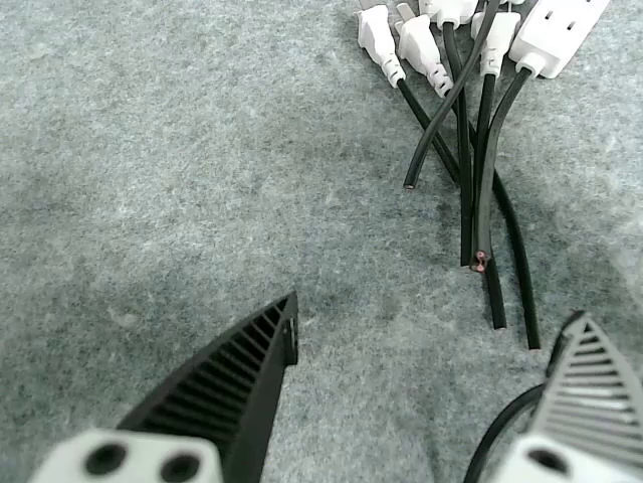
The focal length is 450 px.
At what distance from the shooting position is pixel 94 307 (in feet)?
0.628

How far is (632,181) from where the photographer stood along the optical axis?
0.687 feet

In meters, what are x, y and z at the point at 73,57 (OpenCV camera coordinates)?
(-0.131, -0.097, 0.240)

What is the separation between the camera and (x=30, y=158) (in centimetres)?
21.8

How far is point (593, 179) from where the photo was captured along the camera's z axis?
0.210m

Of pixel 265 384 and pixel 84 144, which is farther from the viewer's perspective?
pixel 84 144

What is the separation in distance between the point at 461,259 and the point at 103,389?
15.4 cm

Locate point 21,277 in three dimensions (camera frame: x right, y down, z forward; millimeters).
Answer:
(-130, 15, 198)

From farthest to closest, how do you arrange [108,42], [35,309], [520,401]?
[108,42], [35,309], [520,401]

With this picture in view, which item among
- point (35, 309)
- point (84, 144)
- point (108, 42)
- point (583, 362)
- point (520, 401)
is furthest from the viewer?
point (108, 42)

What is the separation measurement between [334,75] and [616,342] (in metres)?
0.176

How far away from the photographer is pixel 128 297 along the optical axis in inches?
7.56

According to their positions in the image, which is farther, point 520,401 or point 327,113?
point 327,113

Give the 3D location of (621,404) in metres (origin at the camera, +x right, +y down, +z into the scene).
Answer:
(0.055, 0.030, 0.084)

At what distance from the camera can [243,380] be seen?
0.099 metres

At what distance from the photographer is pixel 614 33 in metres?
0.240

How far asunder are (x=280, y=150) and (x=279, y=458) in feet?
0.439

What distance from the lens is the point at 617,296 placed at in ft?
0.627

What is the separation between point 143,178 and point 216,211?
1.56 inches

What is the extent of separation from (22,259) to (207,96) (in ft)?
0.373

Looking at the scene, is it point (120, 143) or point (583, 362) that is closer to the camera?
point (583, 362)

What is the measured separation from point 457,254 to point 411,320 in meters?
0.037

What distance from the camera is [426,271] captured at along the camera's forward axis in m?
0.195
